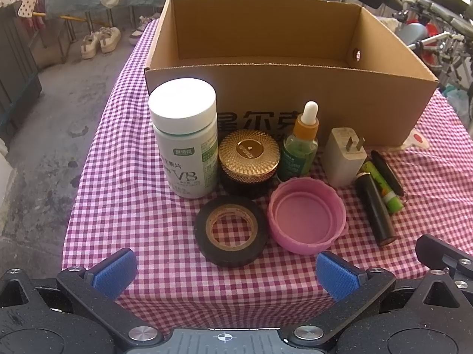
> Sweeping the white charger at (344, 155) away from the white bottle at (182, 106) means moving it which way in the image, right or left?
Right.
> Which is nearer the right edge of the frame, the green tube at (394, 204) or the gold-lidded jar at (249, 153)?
The green tube.
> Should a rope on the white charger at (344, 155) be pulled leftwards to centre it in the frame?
Yes.
